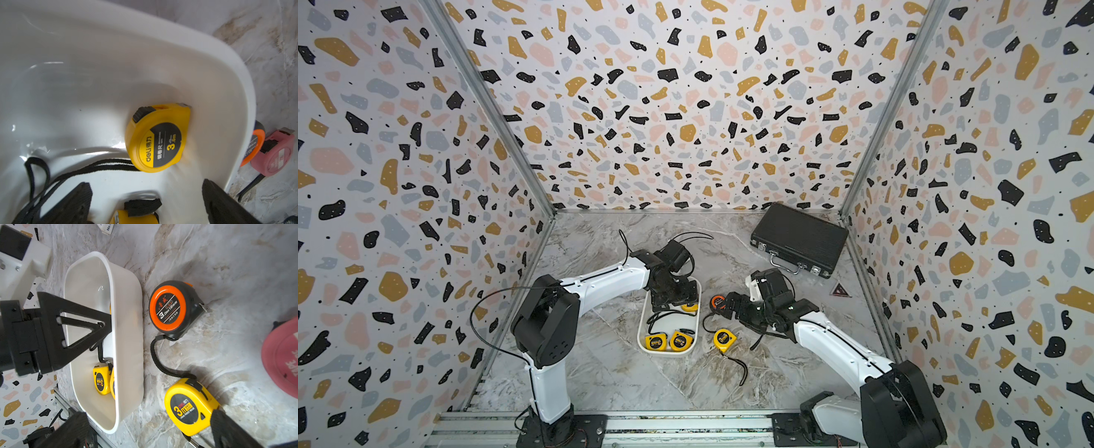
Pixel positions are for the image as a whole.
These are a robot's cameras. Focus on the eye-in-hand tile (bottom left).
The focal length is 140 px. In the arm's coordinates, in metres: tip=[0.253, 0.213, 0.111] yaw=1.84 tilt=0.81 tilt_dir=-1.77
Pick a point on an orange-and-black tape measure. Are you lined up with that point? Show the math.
Orange-and-black tape measure: pixel (171, 307)
Spot straight below the gripper: (206, 376)
Error right in the picture ≈ -0.025 m
Error up in the picture ≈ 0.073 m
Picture right, in the arm's axes = (cos(yaw), sin(yaw)) = (cos(1.84), sin(1.84)) = (-0.266, 0.964)
Picture up, in the arm's axes = (-sin(yaw), cos(yaw)) = (-0.964, -0.266)
Move = error right · picture right + error up · picture up = -0.025 · (-0.266, 0.964) + 0.073 · (-0.964, -0.266) = (-0.064, -0.044) m
New position = tip + move = (0.253, 0.213) + (-0.064, -0.044) = (0.189, 0.169) m
Distance to move = √((-0.064)² + (-0.044)²) = 0.078 m
Lined up (within 0.02 m)? 0.078 ≥ 0.02, so no
